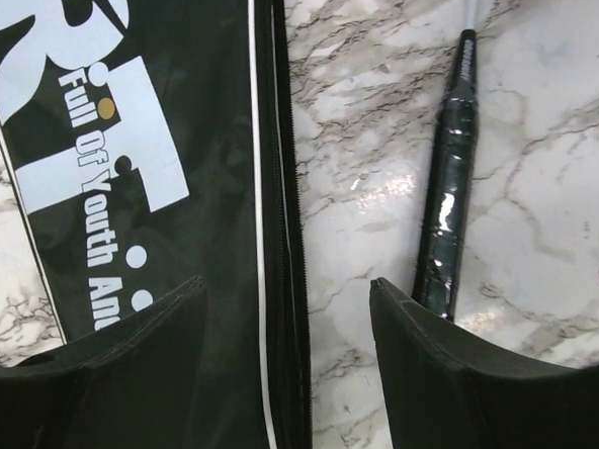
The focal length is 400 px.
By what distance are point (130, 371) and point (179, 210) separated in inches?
5.32

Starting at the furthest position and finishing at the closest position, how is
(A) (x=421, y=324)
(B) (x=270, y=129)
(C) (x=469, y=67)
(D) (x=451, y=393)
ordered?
(C) (x=469, y=67)
(B) (x=270, y=129)
(A) (x=421, y=324)
(D) (x=451, y=393)

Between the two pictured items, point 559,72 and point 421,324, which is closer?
point 421,324

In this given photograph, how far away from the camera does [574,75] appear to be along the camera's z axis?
243 millimetres

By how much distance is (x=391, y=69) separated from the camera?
0.249m

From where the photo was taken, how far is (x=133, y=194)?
0.218 meters

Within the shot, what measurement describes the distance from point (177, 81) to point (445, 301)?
0.187m

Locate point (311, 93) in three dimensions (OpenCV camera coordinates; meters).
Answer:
(0.007, -0.082, 0.250)

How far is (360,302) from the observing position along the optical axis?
9.26 inches

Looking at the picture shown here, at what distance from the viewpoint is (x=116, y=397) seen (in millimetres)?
77

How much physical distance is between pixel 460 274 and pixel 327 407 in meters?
0.112

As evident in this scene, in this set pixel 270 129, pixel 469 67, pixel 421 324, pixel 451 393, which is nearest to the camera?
pixel 451 393

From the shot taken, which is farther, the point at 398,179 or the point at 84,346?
the point at 398,179

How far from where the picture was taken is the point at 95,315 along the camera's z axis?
8.38 inches

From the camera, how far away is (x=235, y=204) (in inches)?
7.95

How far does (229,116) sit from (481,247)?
0.163 m

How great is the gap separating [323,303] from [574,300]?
0.149 meters

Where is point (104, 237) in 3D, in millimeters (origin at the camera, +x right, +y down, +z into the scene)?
(-107, 7, 219)

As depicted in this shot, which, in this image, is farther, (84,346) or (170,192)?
(170,192)

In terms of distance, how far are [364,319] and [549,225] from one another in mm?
125

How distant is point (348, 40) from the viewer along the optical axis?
0.826 ft

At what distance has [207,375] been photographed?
20.1 cm

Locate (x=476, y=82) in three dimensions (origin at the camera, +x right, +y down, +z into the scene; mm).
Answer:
(101, -81, 226)
